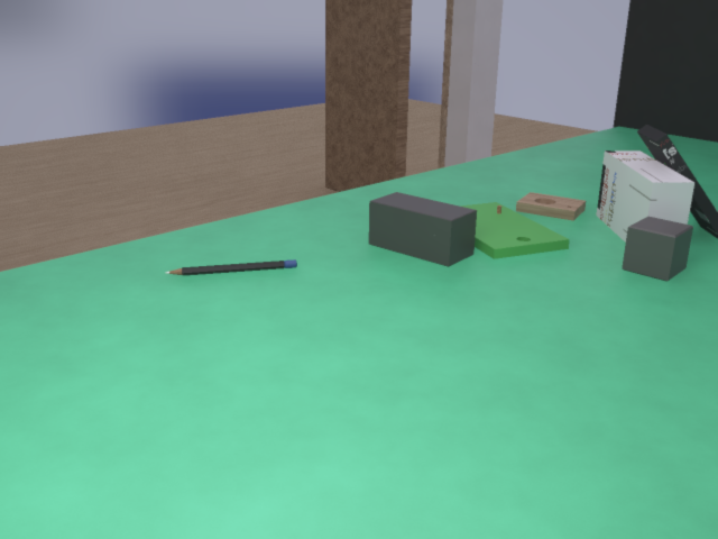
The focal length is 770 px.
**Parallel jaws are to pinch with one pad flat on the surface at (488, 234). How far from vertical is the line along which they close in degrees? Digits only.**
0

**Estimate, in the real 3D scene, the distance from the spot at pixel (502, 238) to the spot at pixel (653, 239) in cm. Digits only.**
14.6

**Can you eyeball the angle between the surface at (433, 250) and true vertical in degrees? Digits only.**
0

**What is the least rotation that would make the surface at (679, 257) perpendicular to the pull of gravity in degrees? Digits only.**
90

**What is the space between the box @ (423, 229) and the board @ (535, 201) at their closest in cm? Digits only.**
16.2

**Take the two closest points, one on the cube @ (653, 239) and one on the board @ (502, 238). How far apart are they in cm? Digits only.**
6.5

